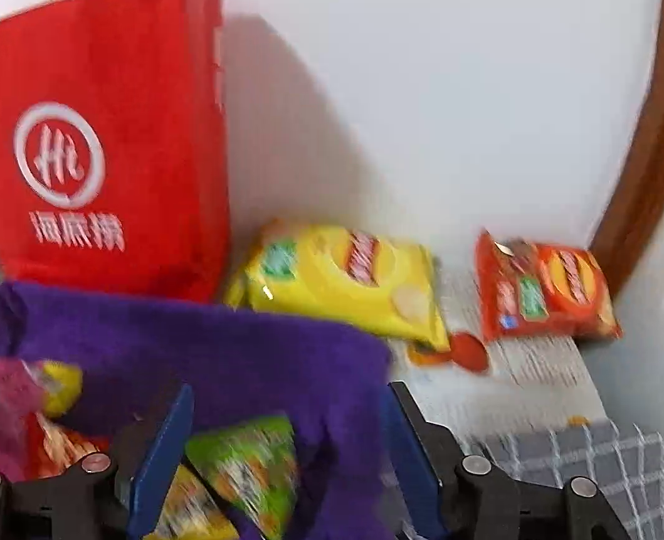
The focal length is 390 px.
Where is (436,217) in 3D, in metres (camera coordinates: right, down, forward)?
(0.112, -0.056, 0.404)

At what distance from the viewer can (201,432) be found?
23.5 centimetres

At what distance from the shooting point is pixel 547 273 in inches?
14.56

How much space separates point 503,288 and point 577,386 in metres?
0.129

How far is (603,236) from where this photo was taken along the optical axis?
41.2 centimetres

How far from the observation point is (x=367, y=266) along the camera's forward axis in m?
0.343

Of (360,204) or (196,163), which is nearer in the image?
(196,163)

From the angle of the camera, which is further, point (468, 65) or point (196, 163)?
point (468, 65)

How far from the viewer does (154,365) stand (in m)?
0.268

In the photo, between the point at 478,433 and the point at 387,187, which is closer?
the point at 478,433

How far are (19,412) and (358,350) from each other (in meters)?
0.238

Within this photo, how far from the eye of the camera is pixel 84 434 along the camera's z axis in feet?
0.695

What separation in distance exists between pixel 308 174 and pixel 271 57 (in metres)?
0.119

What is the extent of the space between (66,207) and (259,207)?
19.0cm

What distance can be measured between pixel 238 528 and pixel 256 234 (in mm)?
287

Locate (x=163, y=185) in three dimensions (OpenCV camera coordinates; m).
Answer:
(-0.112, -0.058, 0.238)

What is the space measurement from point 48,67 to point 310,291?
26.2 centimetres

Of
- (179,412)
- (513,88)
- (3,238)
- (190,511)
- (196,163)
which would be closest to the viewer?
(179,412)

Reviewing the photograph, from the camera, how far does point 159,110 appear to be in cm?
20.6

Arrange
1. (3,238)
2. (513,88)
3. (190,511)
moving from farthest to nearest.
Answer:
1. (513,88)
2. (3,238)
3. (190,511)

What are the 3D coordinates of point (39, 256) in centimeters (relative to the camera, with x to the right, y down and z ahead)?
(-25.8, -1.5, 27.3)

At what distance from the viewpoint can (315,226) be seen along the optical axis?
1.217ft

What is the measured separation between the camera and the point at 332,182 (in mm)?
374
